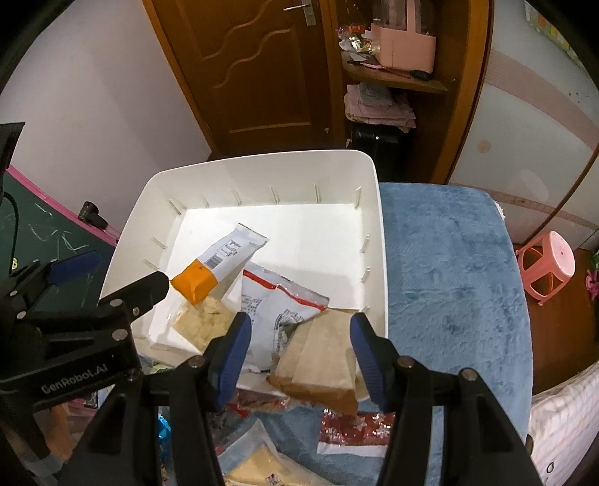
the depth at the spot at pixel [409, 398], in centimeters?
About 5.6 cm

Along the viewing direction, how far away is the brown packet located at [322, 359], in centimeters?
About 15.1 cm

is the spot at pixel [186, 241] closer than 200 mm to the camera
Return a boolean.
False

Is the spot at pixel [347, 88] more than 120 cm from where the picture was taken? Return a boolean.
False

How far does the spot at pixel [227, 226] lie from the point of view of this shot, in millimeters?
About 316 mm

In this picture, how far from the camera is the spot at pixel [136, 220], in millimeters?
About 254 mm

